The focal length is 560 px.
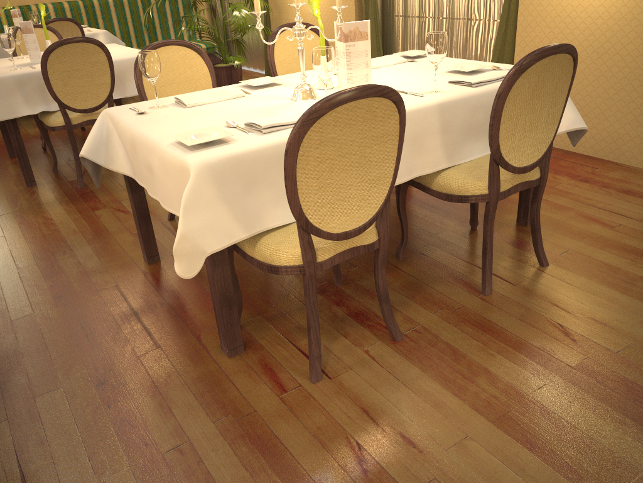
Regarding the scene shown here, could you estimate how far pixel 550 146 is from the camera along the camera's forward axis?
2.19 m

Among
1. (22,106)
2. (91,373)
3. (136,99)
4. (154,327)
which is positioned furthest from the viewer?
(136,99)

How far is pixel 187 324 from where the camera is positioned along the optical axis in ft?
7.34

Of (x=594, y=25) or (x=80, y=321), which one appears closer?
(x=80, y=321)

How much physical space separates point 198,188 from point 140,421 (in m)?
0.76

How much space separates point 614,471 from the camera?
4.85 ft

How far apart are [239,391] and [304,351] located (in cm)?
29

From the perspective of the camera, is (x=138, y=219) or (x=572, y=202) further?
(x=572, y=202)

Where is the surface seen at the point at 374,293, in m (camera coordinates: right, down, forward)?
(0.22, 0.22, 2.34)

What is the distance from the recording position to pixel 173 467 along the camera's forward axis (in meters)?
1.59

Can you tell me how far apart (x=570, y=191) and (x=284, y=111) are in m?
1.86

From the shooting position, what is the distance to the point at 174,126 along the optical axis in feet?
6.73

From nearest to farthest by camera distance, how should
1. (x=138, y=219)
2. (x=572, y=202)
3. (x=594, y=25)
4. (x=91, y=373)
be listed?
(x=91, y=373) < (x=138, y=219) < (x=572, y=202) < (x=594, y=25)

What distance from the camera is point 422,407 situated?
1.73 metres

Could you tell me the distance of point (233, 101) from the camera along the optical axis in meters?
2.37

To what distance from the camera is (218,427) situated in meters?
1.72

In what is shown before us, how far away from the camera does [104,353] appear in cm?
210

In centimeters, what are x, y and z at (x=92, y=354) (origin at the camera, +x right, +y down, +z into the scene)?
(-86, 43, 210)

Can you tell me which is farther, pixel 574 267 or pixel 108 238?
pixel 108 238

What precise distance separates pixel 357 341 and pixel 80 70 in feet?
8.72

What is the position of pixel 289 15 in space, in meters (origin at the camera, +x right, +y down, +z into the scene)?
(-0.36, -2.49, 6.13)

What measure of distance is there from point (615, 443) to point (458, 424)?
1.40 feet

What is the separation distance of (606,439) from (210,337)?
1.37 meters
